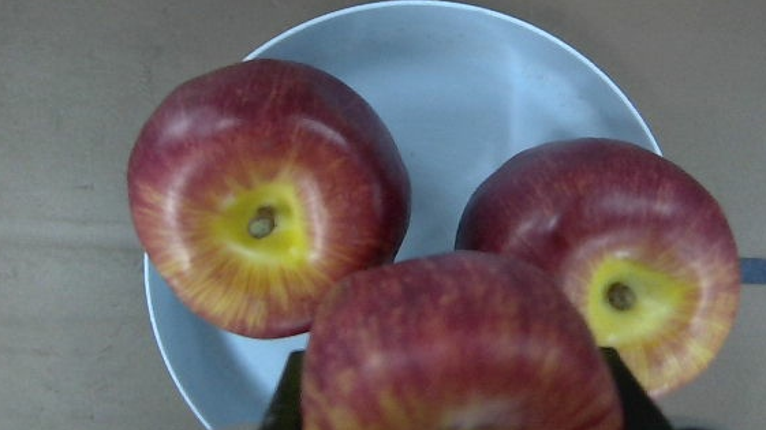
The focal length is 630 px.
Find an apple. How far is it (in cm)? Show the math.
Position in the image: (269, 183)
Endpoints: (161, 274), (368, 104)
Size in the image = sqrt((368 - 161)^2 + (274 - 104)^2) = 268 px
True size ≈ 7.0 cm
Depth = focal length * true size / size in the image = 630 * 7.0 / 268 = 16.5 cm
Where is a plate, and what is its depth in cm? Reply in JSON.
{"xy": [470, 85], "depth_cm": 22.0}
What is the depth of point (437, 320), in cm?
11.6
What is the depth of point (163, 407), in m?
0.240
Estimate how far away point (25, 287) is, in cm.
23.3
